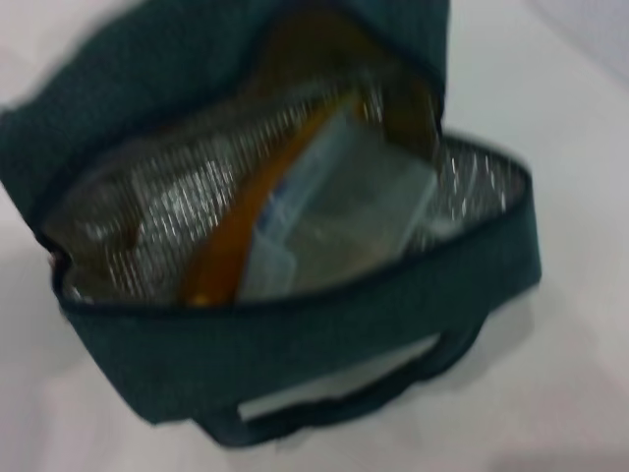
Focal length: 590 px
Query: Tell me the distance from the viewpoint to the loop handle near column 344, row 403.
Result: I'd say 332 millimetres.
Query: How far off is the spot at pixel column 33, row 280 from the spot at pixel column 423, row 372?
Result: My estimate is 266 millimetres.
Query: depth from camera for the spot at pixel column 33, row 280
Result: Roughly 407 millimetres.
